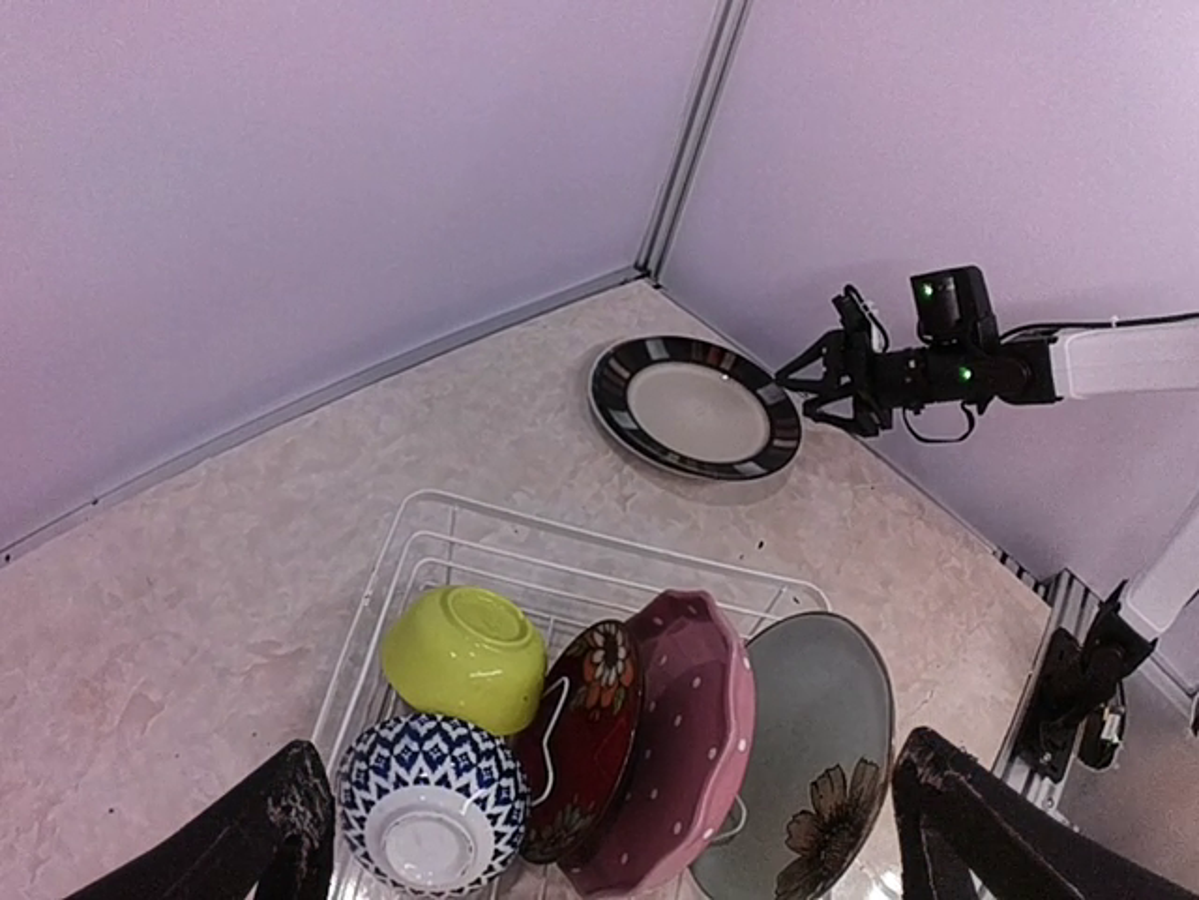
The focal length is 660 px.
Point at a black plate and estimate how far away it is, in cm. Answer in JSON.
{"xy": [630, 357], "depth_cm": 72.5}
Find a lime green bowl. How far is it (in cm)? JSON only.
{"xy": [463, 655], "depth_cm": 36.5}
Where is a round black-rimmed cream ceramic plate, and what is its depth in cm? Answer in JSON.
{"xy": [688, 404], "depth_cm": 70.9}
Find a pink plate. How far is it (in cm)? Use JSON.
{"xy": [697, 713], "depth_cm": 32.0}
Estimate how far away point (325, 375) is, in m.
0.645
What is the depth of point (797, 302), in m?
0.843
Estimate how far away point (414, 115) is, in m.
0.514
